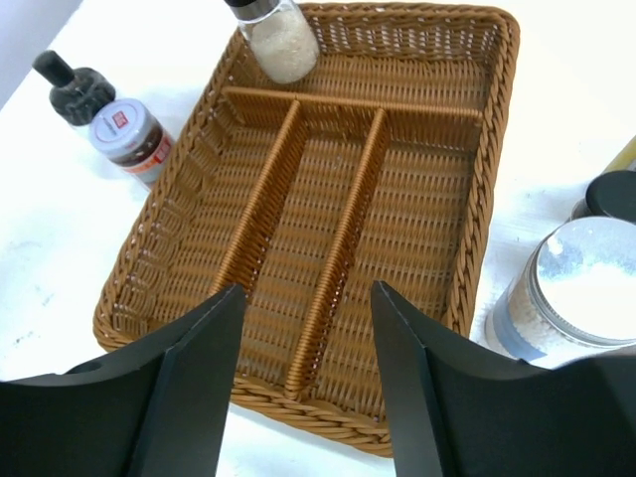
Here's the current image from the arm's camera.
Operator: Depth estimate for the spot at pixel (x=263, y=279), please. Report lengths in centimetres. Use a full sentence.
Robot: Measured from the camera, the spot at pixel (x=263, y=279) is 36.1 centimetres away.
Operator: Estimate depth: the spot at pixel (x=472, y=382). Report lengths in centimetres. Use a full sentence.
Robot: Relative to the camera, the spot at pixel (x=472, y=382) sits at a depth of 5.2 centimetres.
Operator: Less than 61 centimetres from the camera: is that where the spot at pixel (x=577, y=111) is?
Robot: yep
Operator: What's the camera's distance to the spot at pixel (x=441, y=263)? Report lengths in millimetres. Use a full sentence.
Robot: The distance between the lens and the spot at pixel (x=441, y=263) is 332 millimetres.
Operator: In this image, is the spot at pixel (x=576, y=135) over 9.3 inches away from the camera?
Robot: yep
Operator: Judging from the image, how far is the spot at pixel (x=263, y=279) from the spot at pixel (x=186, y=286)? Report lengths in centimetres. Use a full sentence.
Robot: Going straight from the spot at pixel (x=263, y=279) to the spot at pixel (x=186, y=286) covers 8.0 centimetres.
